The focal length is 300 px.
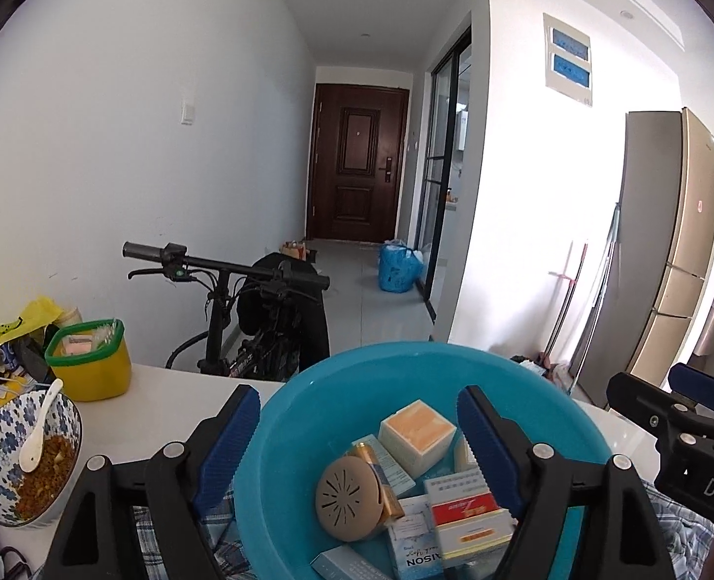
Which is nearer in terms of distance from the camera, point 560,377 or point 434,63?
point 560,377

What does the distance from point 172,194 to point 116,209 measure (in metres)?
0.327

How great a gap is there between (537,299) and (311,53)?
3494mm

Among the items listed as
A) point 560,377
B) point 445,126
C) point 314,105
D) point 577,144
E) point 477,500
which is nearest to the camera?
point 477,500

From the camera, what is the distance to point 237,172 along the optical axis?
1.581 meters

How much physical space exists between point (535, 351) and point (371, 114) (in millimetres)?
3412

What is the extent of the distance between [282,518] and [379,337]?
183.1 cm

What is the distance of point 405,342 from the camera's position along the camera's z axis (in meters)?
0.358

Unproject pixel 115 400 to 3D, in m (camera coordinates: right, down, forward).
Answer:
(-0.358, 0.156, 0.319)

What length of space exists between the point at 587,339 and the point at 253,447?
1950mm

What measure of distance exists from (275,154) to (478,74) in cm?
167.2

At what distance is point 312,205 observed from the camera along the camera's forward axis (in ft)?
13.120

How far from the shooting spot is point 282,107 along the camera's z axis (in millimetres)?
2197

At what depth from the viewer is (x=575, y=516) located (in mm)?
165

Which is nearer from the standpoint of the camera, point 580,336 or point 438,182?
point 580,336

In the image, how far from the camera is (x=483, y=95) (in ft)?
3.749

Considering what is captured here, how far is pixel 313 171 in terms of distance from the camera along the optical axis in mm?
3818

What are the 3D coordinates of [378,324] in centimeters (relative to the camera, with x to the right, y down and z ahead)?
(15.6, 24.7, 214.6)

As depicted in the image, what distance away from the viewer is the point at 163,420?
1.024ft

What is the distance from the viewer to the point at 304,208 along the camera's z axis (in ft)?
12.624

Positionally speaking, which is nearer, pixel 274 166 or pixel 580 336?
pixel 580 336

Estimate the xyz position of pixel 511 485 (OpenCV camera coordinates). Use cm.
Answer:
(4.4, 5.4, 6.4)

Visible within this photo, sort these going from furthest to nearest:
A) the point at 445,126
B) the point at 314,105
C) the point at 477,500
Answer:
1. the point at 314,105
2. the point at 445,126
3. the point at 477,500
